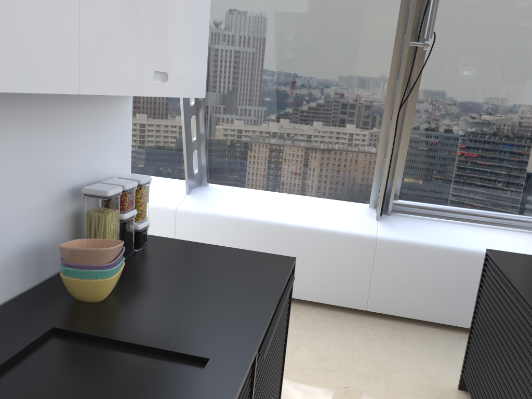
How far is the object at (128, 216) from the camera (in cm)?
187.6
